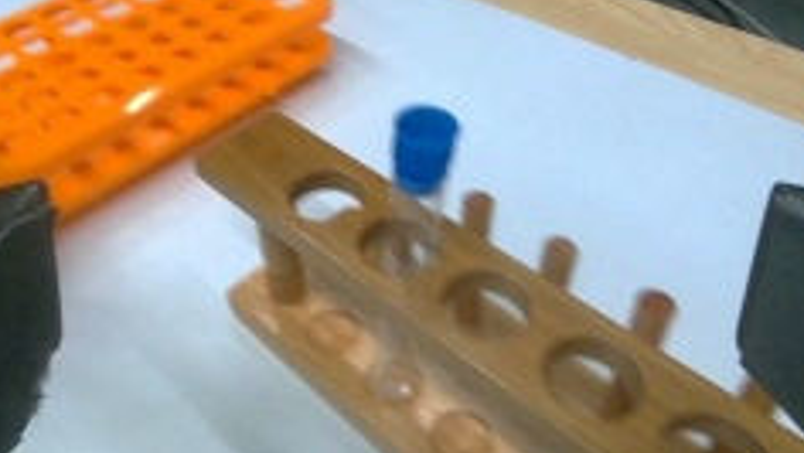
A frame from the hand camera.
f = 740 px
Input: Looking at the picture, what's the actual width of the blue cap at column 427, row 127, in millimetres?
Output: 14 mm
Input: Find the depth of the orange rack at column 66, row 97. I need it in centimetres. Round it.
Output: 34 cm
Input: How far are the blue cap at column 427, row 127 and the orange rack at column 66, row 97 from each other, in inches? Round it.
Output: 8 in
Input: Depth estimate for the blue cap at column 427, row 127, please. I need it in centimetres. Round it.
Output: 18 cm
